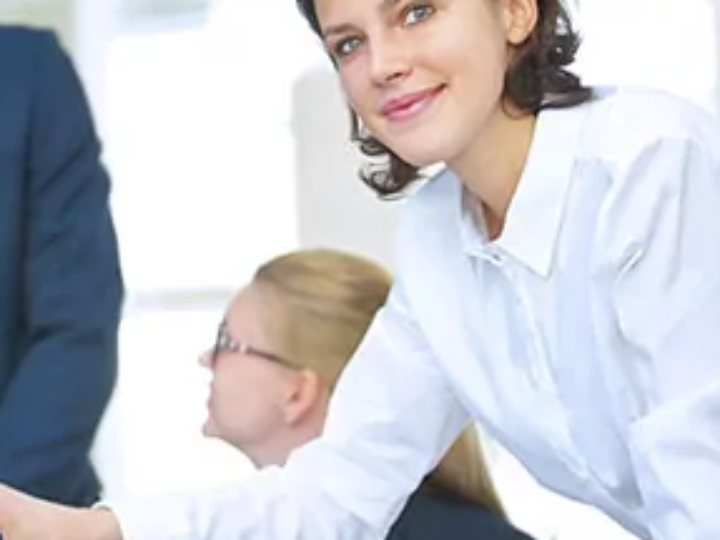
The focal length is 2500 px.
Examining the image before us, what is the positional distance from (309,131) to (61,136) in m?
4.47

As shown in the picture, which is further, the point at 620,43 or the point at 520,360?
the point at 620,43

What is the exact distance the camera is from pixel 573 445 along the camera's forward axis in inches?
74.8

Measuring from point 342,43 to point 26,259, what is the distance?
1181mm

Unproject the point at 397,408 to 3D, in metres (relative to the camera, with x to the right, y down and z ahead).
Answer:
(0.03, 0.11, 2.07)

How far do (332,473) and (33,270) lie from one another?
991 millimetres

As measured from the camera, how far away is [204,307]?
7718 millimetres

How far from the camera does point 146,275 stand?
770 cm

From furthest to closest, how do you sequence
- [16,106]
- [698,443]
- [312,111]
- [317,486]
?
1. [312,111]
2. [16,106]
3. [317,486]
4. [698,443]

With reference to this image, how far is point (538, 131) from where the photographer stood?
6.11 ft

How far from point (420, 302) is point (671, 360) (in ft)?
0.99

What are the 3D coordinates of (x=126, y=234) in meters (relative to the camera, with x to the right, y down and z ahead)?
(-0.72, -0.11, 7.66)

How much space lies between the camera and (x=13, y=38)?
3073 millimetres

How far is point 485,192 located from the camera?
192 cm

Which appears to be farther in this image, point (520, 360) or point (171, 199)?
point (171, 199)

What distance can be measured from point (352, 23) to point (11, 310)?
1.21m

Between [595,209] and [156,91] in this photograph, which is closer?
[595,209]

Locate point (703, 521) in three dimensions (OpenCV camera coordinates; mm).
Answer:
(230, 168, 1696)

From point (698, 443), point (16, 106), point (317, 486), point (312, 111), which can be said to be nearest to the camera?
point (698, 443)

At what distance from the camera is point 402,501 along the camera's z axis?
2109mm

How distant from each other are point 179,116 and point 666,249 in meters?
6.01

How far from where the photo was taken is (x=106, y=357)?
9.59 ft

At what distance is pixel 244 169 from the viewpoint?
300 inches
